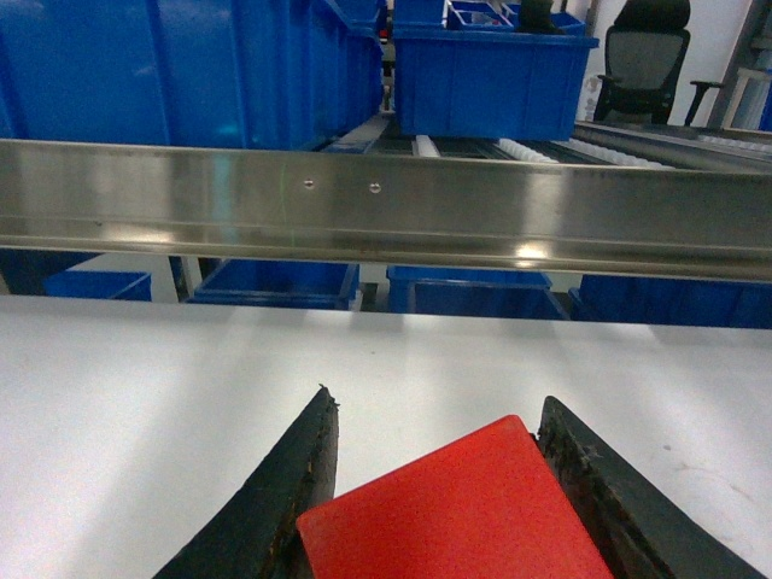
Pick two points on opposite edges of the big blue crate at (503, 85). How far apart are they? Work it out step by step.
Actual size ≈ 32.5 cm
Edge pixels: (395, 80), (579, 89)
Size in pixels = √((579 - 395)² + (89 - 80)²) = 184 px
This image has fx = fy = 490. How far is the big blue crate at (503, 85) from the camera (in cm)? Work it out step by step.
Depth = focal length · actual size / size in pixels = 490 · 32.5 / 184 = 86.5 cm
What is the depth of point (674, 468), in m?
0.368
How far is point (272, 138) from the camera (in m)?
0.418
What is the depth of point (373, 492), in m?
0.068
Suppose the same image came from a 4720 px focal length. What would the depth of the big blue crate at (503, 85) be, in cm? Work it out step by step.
Depth = focal length · actual size / size in pixels = 4720 · 32.5 / 184 = 833.7 cm
